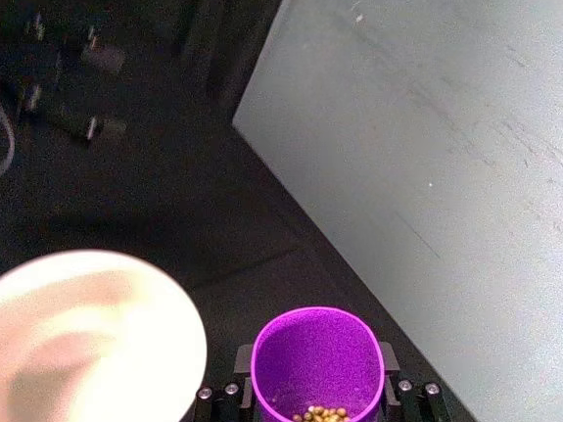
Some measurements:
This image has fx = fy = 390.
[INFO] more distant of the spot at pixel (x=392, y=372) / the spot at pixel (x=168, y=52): The spot at pixel (x=168, y=52)
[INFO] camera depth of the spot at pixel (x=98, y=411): 0.26m
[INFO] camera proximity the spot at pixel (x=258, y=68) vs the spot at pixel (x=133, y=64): The spot at pixel (x=133, y=64)
